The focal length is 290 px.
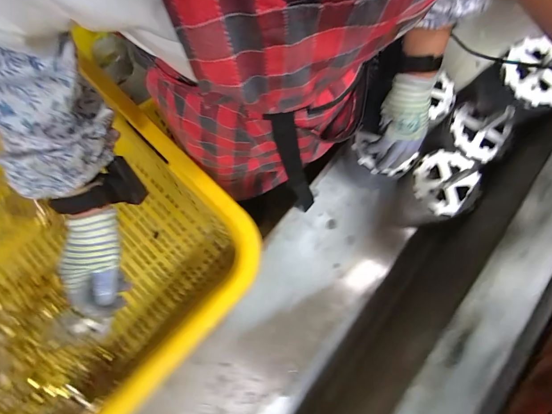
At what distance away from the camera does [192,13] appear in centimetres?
17.3

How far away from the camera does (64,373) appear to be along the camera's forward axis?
665mm

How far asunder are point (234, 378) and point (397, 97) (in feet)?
1.82

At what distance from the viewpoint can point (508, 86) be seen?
1.707ft

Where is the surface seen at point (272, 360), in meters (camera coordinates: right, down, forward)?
(-0.006, 0.279, 0.521)

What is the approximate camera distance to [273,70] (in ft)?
0.72

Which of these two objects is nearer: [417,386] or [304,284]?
[417,386]

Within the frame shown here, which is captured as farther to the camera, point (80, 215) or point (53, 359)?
point (53, 359)

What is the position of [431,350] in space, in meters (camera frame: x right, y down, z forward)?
(0.208, 0.192, 0.379)

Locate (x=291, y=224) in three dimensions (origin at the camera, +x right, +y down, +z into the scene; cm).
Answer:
(3.3, 3.7, 60.0)

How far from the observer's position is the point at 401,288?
55.7 centimetres

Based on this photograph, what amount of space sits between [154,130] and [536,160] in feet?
2.05

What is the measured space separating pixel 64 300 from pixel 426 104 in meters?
0.89

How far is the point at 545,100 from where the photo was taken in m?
0.50

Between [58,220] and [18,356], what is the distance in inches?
12.98

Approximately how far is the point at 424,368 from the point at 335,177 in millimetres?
372

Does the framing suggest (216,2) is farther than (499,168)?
No

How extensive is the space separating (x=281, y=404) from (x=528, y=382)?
36.5cm

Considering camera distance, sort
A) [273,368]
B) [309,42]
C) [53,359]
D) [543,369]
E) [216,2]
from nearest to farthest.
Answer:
1. [216,2]
2. [309,42]
3. [543,369]
4. [273,368]
5. [53,359]

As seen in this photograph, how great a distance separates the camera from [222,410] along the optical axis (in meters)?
0.51

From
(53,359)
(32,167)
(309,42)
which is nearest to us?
(309,42)

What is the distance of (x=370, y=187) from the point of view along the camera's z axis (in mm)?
615

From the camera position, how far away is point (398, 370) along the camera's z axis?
40.8cm
